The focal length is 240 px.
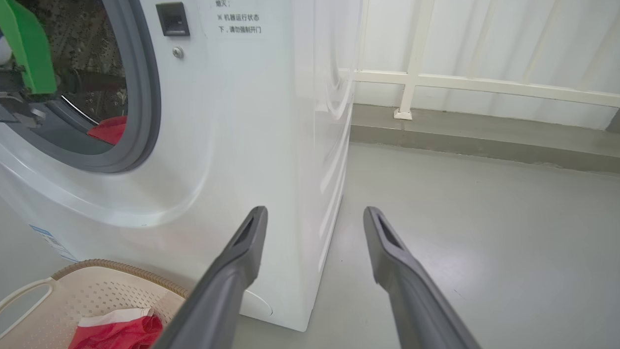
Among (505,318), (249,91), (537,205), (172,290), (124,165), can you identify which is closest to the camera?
(249,91)

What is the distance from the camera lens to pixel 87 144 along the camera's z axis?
1.025ft

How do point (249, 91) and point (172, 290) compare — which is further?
point (172, 290)

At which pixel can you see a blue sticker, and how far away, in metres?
(50, 239), 0.454 metres

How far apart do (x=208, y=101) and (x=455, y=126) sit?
98.3 centimetres

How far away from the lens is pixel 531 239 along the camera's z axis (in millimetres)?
572

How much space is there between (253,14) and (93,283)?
19.58 inches

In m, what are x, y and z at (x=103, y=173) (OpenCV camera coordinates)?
(-0.269, -0.001, 0.301)

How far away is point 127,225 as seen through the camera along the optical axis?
322 mm

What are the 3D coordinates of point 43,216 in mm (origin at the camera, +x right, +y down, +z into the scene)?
(-467, 73, 391)

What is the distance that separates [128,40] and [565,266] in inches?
32.76

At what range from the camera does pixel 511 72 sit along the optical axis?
0.856 meters

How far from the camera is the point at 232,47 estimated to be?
0.482 feet

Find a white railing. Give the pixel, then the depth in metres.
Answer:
(485, 85), 0.839 metres

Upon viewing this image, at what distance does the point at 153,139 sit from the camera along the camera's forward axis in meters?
0.243

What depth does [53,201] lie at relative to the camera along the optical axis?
0.344 meters

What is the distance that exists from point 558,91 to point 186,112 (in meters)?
1.173

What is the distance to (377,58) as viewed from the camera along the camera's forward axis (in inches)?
36.16

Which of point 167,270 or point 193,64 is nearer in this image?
point 193,64
